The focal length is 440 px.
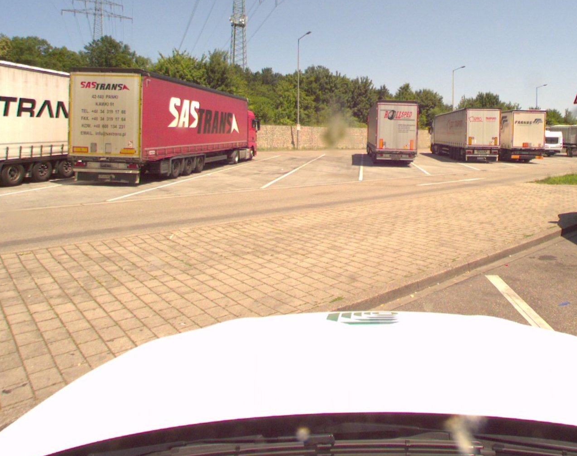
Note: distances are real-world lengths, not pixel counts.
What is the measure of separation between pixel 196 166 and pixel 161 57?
95.0 ft

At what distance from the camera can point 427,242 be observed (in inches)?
247

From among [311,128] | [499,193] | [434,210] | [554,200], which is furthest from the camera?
[311,128]

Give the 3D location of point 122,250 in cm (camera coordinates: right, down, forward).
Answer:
(-214, 24, 641)

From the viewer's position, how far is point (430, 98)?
65933 mm

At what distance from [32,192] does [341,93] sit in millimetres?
46328

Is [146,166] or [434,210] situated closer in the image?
[434,210]

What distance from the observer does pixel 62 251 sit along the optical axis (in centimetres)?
632

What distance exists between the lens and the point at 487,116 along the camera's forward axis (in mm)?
29150

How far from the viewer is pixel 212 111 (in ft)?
72.2

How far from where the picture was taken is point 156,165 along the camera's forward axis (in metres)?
17.5

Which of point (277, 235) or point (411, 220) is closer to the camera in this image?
point (277, 235)

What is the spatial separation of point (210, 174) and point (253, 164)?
256 inches

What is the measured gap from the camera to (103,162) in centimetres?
1725

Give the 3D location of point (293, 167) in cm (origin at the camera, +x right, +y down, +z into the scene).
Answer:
(32, -330, 2461)

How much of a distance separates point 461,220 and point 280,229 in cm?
333

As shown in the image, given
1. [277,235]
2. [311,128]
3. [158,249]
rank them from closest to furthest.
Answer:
[158,249] < [277,235] < [311,128]

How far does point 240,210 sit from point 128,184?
8166mm

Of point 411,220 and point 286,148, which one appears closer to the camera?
point 411,220

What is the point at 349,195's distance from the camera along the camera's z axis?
12.9 m

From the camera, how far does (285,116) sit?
5090 centimetres

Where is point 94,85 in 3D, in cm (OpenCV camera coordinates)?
(-653, -484, 1560)

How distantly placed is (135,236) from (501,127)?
28558 mm
